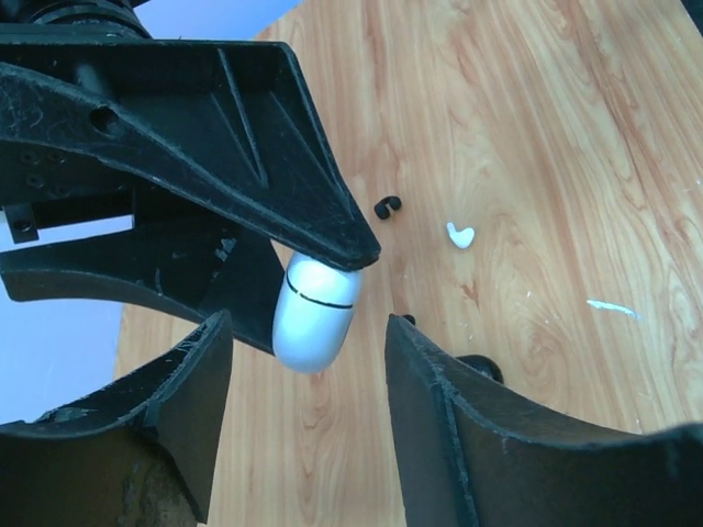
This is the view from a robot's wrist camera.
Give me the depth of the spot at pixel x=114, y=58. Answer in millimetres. 127
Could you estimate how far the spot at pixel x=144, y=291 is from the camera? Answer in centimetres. 17.0
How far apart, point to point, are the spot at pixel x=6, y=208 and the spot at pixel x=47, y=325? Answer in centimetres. 50.3
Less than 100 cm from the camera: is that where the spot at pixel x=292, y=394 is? yes
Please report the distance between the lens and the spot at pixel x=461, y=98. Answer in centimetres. 46.9
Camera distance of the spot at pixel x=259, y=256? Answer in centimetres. 19.4
